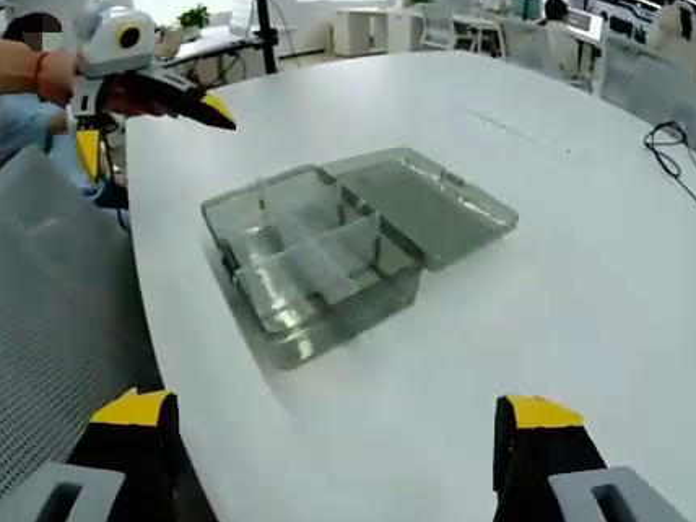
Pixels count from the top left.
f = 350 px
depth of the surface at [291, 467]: 6.6in
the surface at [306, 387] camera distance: 8.1in
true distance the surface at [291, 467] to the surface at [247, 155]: 15.5in
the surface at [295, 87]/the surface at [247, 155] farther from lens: The surface at [295, 87]
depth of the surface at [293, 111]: 22.1in
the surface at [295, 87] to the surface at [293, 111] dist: 7.1in
